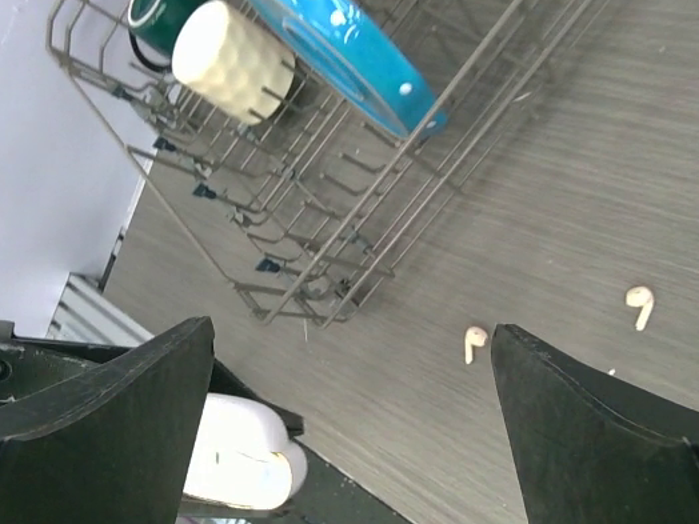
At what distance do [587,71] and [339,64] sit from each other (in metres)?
0.218

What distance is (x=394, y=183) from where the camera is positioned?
49.0 centimetres

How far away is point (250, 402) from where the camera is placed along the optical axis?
0.198 m

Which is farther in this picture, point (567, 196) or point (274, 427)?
point (567, 196)

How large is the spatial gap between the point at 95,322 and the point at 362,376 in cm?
40.1

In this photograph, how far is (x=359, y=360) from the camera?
1.607 ft

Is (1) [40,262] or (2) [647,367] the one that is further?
(1) [40,262]

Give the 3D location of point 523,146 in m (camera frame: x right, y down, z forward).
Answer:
(0.148, -0.098, 0.441)

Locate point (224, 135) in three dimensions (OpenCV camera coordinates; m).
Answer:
(-0.143, -0.145, 0.605)

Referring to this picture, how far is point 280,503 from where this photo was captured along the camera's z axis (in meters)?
0.190

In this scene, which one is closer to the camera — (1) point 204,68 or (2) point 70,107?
(1) point 204,68

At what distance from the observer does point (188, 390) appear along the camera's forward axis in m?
0.130

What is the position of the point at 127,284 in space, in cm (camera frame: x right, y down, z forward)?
(-28.3, 2.9, 66.8)

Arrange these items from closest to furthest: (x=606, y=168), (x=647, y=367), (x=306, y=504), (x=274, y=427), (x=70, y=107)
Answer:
1. (x=274, y=427)
2. (x=647, y=367)
3. (x=606, y=168)
4. (x=306, y=504)
5. (x=70, y=107)

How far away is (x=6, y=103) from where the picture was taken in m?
0.586

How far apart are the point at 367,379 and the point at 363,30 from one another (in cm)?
30.5

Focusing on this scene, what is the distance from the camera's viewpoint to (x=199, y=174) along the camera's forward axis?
20.52 inches

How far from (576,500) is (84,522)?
0.271ft

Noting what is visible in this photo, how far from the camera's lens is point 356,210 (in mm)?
325

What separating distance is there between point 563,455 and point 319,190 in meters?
0.457

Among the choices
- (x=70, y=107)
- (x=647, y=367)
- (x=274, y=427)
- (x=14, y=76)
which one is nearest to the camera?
(x=274, y=427)

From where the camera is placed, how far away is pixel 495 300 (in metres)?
0.435

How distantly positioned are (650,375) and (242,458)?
316mm
